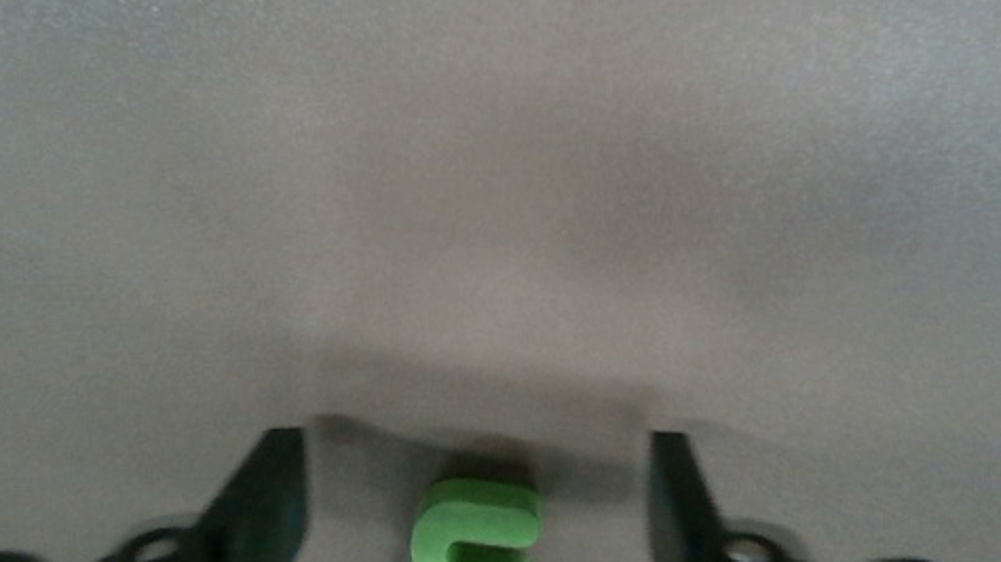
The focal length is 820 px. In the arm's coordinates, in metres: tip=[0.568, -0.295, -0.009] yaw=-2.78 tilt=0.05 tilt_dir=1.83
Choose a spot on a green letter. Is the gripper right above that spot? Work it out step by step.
Green letter: at (474, 544)
Spot straight below the gripper: (474, 496)
Gap right in the image ~ 0.000 m
Gap up in the image ~ -0.009 m
Image right, in the arm's axes = (cos(yaw), sin(yaw)) = (cos(-2.78), sin(-2.78)) = (-0.935, -0.354)
Image up, in the arm's axes = (-sin(yaw), cos(yaw)) = (0.354, -0.935)
Move = gap right * image right + gap up * image up = 0.000 * (-0.935, -0.354) + (-0.009) * (0.354, -0.935) = (-0.003, 0.008) m
New position = tip + move = (0.568, -0.295) + (-0.003, 0.008) = (0.565, -0.287) m
Distance to move = sqrt((-0.003)**2 + 0.008**2) = 0.009 m
Lined up (within 0.02 m)? 0.009 < 0.02, so yes
